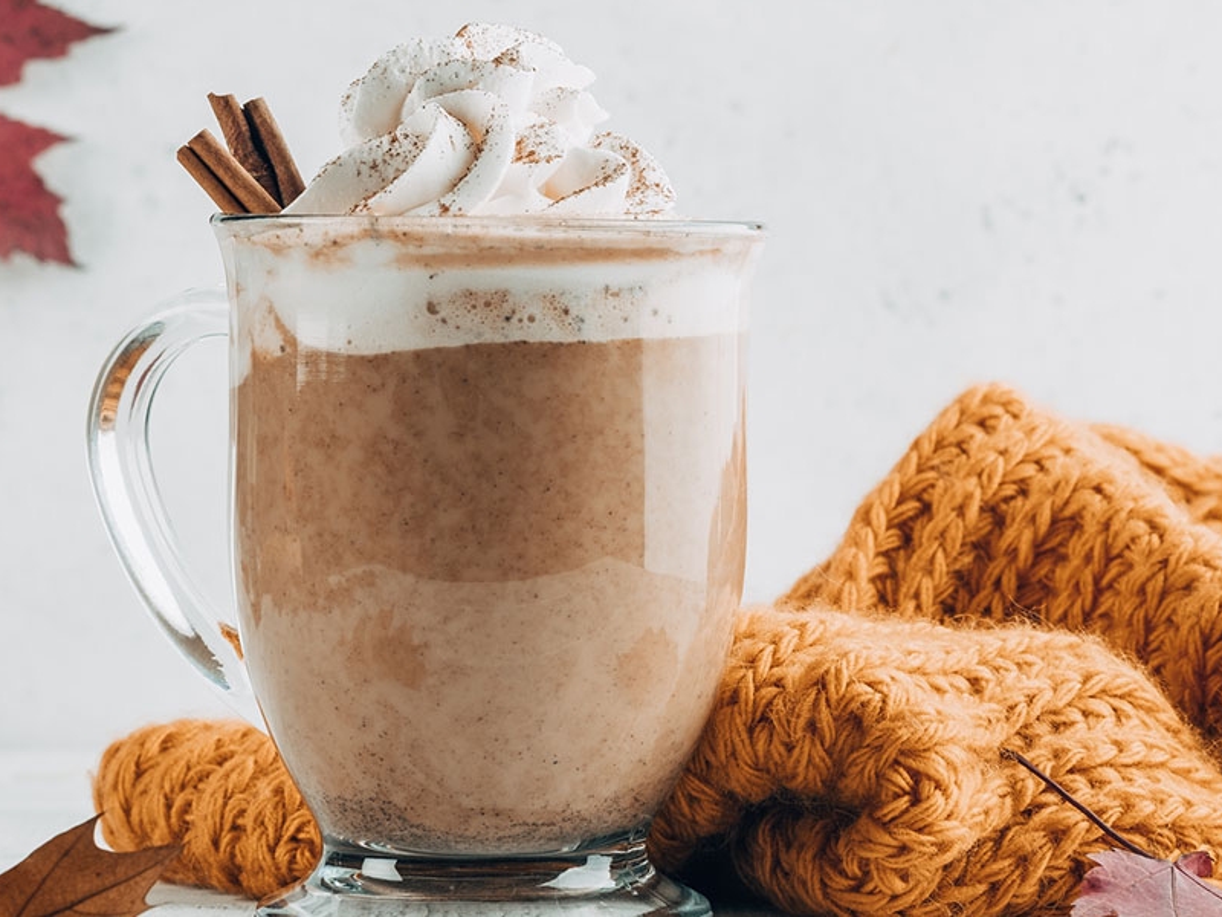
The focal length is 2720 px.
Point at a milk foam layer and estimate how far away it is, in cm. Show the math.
Location: (488, 280)
Edges: (229, 280), (746, 280)
Size in the image = 746 − 229 = 517 px
Actual size ≈ 8.1 cm
Depth = focal length × actual size ÷ size in the image = 2720 × 8.1 ÷ 517 = 42.6 cm
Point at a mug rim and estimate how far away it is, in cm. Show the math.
Location: (498, 222)
Edges: (210, 222), (766, 230)
Size in the image = √((766 − 210)² + (230 − 222)²) = 556 px
Actual size ≈ 8.6 cm
Depth = focal length × actual size ÷ size in the image = 2720 × 8.6 ÷ 556 = 42.1 cm
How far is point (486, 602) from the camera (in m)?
0.432
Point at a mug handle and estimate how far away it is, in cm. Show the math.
Location: (139, 488)
Edges: (135, 327), (252, 722)
Size in the image = √((252 − 135)² + (722 − 327)²) = 412 px
Actual size ≈ 7.3 cm
Depth = focal length × actual size ÷ size in the image = 2720 × 7.3 ÷ 412 = 48.2 cm
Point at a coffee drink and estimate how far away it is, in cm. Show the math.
Location: (488, 518)
Edges: (481, 853), (488, 225)
Size in the image = √((488 − 481)² + (853 − 225)²) = 628 px
Actual size ≈ 10.1 cm
Depth = focal length × actual size ÷ size in the image = 2720 × 10.1 ÷ 628 = 43.7 cm
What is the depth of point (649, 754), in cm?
45.4
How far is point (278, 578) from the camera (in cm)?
44.7
